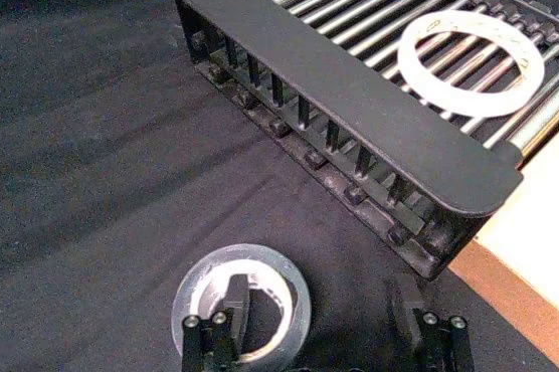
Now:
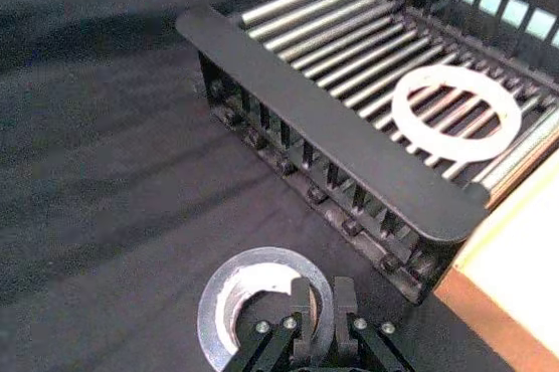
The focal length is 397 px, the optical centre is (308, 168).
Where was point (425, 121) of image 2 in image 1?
[435, 73]
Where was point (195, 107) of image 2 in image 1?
[176, 63]
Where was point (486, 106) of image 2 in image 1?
[503, 54]
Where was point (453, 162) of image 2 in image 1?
[469, 118]
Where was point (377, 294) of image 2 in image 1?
[384, 268]
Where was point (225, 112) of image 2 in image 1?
[210, 68]
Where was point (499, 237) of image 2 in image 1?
[518, 202]
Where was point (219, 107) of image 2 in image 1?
[203, 62]
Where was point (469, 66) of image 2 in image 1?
[483, 11]
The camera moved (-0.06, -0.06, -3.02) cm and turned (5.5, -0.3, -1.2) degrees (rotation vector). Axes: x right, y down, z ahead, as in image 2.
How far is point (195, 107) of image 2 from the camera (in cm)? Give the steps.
In image 1: (176, 63)
Lens distortion: small
Without the rotation = (176, 63) rotated by (-5.5, 0.3, 1.2) degrees = (183, 100)
Parallax in x = 183 - 195 = -12 px
Pixels from centre = 183 - 308 = -125 px
Depth = (focal length * move right - pixels from centre * move ahead) / parallax = (397 * (-0.06) - (-125) * (-3.02)) / (-12) = (-23.82 - 377.5) / (-12) = -401.32 / (-12) = 33.4 cm
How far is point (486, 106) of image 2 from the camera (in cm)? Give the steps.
In image 1: (503, 54)
Lens distortion: small
Without the rotation = (503, 54) rotated by (-5.5, 0.3, 1.2) degrees = (503, 98)
Parallax in x = 503 - 486 = 17 px
Pixels from centre = 503 - 308 = 195 px
Depth = (focal length * move right - pixels from centre * move ahead) / parallax = (397 * (-0.06) - 195 * (-3.02)) / 17 = (-23.82 - (-588.9)) / 17 = 565.08 / 17 = 33.2 cm
